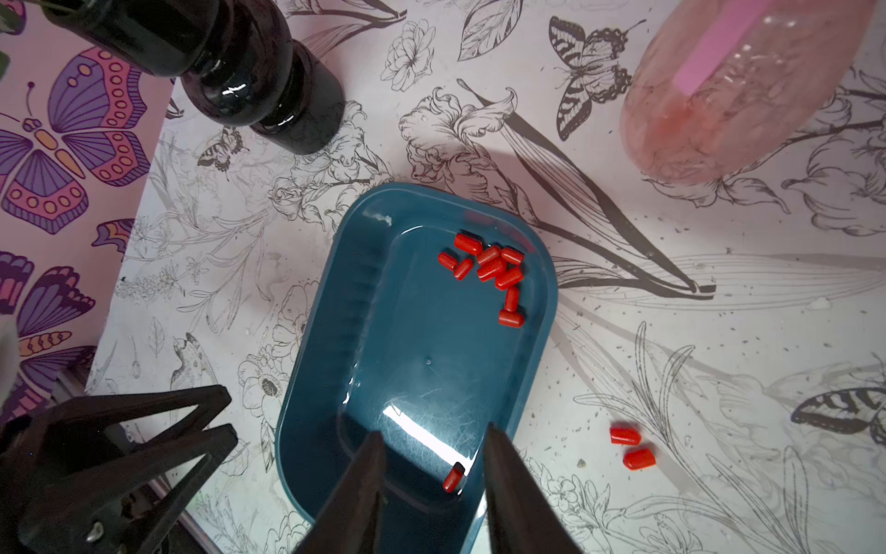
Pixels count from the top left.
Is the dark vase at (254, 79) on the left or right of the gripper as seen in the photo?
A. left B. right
A

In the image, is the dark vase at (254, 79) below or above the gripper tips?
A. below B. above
B

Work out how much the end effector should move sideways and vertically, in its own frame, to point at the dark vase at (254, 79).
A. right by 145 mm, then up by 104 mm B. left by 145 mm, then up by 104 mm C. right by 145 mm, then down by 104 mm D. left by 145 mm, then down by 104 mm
B

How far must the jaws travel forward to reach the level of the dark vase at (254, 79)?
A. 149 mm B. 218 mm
B

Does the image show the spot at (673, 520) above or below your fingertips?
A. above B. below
B

